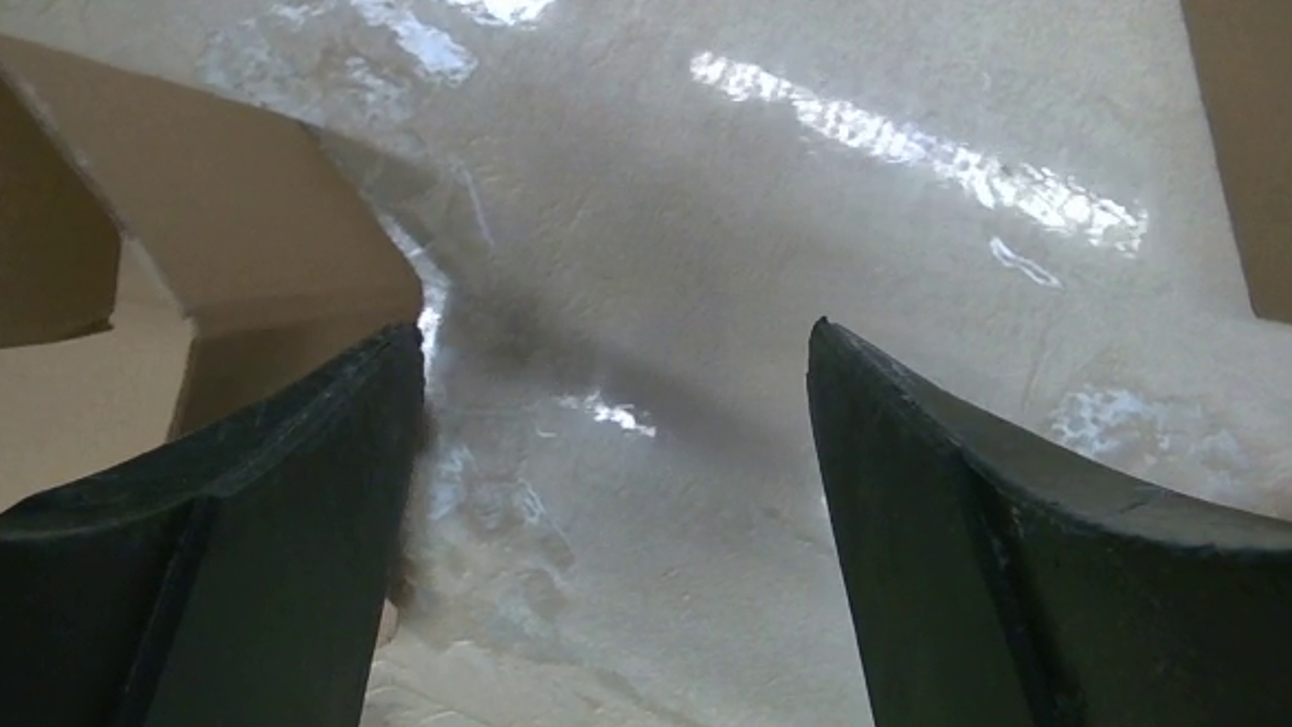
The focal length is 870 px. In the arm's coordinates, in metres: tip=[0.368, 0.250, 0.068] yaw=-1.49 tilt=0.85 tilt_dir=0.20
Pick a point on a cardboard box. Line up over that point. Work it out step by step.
Cardboard box: pixel (154, 299)
Where the gripper would land: (643, 306)
Offset right in the picture ≈ -0.056 m
Offset up in the picture ≈ 0.011 m
Picture right, in the arm's axes = (cos(yaw), sin(yaw)) = (cos(-1.49), sin(-1.49)) = (0.081, -0.997)
Picture up, in the arm's axes = (-sin(yaw), cos(yaw)) = (0.997, 0.081)
Move = offset right · picture right + offset up · picture up = -0.056 · (0.081, -0.997) + 0.011 · (0.997, 0.081) = (0.006, 0.057) m
New position = tip + move = (0.368, 0.250) + (0.006, 0.057) = (0.374, 0.307) m
Length of the move = √(0.006² + 0.057²) = 0.057 m
Lined up before moving (within 0.02 m)? 0.057 ≥ 0.02, so no
